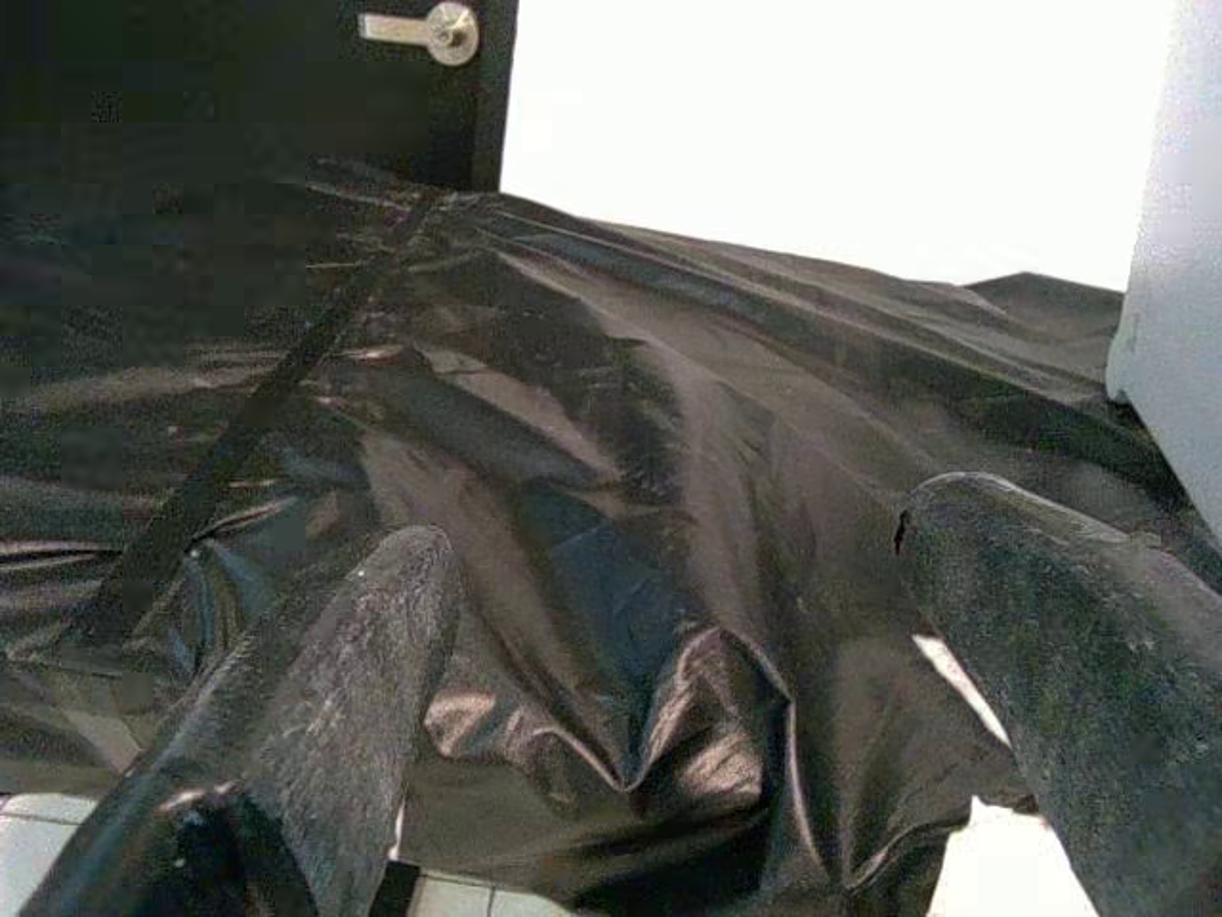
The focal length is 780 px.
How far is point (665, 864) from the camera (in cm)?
20.5
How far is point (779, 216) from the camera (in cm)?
82.3
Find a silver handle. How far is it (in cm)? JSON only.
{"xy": [430, 29], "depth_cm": 78.4}
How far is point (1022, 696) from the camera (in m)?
0.081
